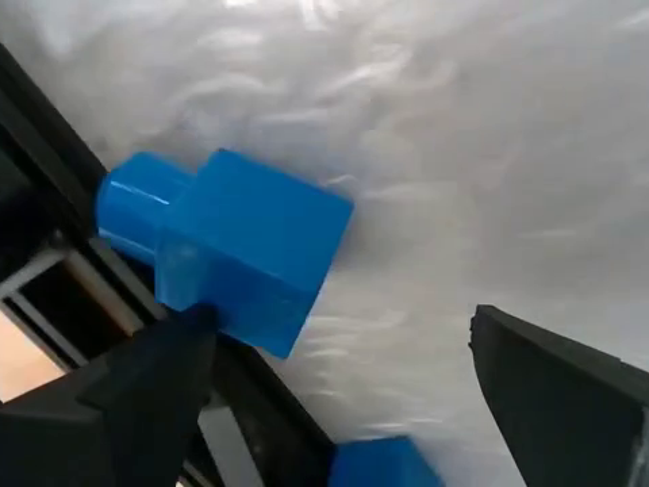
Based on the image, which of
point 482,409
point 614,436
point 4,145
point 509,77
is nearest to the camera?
point 614,436

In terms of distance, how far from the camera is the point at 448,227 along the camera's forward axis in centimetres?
11.0

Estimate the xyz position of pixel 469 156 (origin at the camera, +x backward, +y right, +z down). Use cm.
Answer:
(-10.0, 3.2, -1.9)

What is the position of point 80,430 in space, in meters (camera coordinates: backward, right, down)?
(-0.051, -0.030, 0.023)

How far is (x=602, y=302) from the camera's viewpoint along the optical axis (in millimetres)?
111

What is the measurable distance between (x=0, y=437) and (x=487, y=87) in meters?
0.097

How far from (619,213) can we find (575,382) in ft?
0.148

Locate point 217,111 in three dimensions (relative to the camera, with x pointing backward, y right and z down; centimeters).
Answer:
(-10.9, -2.7, -3.3)

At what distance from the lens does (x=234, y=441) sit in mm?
156

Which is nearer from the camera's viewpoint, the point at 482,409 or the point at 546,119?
the point at 546,119

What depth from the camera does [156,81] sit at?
108 millimetres

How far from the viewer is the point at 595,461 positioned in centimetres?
6.8

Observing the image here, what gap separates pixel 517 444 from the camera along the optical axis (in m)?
0.087

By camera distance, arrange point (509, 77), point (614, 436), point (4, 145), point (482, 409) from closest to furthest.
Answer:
point (614, 436), point (509, 77), point (4, 145), point (482, 409)

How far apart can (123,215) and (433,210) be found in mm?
77

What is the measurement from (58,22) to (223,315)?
0.085 metres

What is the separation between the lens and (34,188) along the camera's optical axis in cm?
11.5

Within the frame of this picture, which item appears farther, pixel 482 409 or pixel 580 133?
pixel 482 409

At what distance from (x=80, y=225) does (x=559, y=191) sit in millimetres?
126

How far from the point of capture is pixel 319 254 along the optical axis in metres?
0.101

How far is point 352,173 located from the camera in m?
0.109

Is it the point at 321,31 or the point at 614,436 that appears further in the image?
the point at 321,31

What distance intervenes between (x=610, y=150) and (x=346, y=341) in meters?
0.085
